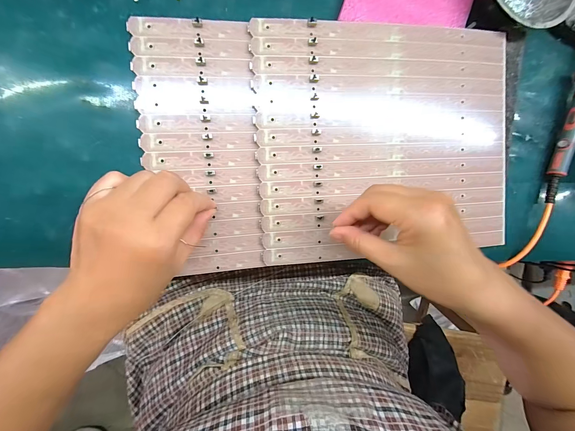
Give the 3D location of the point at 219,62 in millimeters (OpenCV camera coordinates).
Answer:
(-65, -147, 247)

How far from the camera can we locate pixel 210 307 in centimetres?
36.4

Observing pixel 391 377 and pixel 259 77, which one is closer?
pixel 259 77

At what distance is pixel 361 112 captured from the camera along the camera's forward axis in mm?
265

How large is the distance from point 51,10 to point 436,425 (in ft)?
1.568

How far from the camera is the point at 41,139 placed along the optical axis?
0.229m

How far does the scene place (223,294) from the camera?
366mm

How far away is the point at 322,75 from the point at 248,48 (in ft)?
0.251

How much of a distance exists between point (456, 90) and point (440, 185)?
104 mm

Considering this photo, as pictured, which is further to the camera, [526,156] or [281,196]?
[526,156]

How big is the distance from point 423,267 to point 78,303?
0.817 feet

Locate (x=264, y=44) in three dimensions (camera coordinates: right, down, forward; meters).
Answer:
(-0.022, -0.165, 0.248)

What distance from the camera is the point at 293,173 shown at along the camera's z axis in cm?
26.2

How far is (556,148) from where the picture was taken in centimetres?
32.8

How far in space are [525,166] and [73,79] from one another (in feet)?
1.682

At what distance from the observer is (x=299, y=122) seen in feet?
0.849

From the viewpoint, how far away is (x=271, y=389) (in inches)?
9.06

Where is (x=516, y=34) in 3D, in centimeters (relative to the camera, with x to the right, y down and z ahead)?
(26.8, -21.2, 30.2)

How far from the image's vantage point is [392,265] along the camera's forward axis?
0.206 m

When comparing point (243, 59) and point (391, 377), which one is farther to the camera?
point (391, 377)

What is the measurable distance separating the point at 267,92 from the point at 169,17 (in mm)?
112
